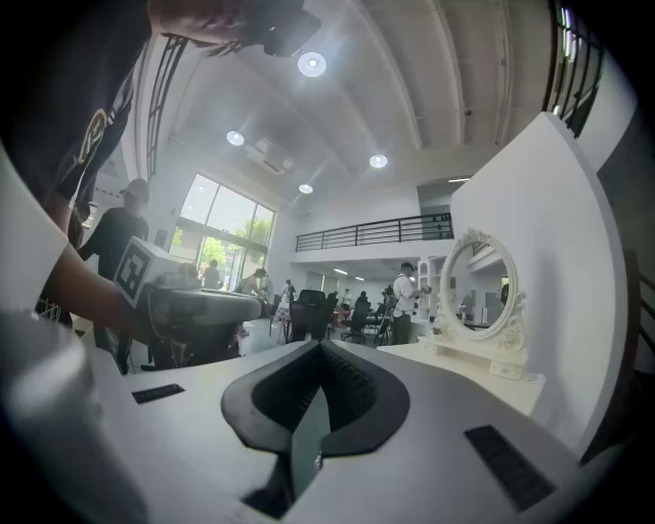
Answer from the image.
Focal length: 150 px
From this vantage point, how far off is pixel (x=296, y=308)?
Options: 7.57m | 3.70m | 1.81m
1.81m
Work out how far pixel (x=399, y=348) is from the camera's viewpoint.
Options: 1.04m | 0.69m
1.04m
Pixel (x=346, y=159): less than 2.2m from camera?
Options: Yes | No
No
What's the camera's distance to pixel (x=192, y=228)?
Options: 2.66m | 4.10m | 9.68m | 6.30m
4.10m
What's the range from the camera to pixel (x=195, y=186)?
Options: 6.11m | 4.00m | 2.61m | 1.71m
4.00m
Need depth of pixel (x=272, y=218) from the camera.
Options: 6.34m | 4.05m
6.34m
